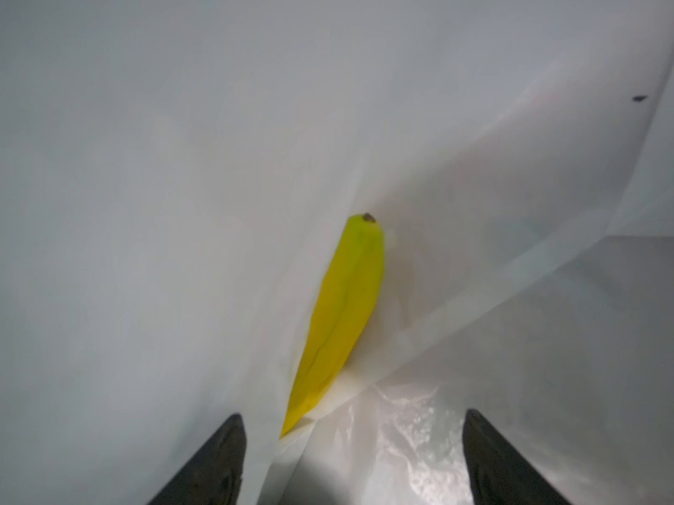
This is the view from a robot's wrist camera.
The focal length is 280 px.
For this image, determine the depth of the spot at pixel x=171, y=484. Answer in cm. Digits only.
6.6
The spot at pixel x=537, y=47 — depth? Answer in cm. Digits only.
11.6
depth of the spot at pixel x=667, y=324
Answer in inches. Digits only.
3.5
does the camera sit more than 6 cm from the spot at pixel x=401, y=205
yep
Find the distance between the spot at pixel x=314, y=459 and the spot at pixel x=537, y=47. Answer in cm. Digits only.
21.6
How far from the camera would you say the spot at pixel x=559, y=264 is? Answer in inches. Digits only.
4.2
